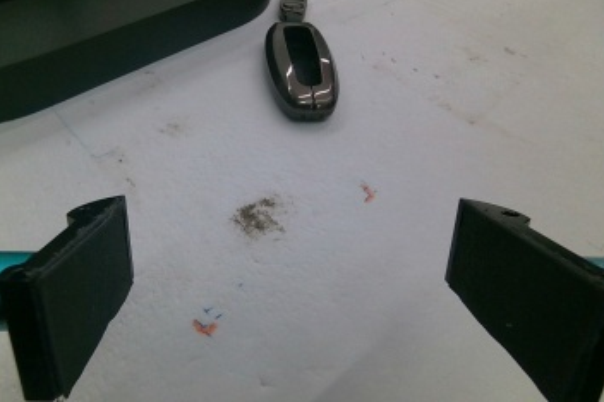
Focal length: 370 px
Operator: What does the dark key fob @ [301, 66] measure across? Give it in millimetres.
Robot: Roughly 40 mm.
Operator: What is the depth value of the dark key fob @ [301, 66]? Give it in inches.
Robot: It's 8.7 in away.
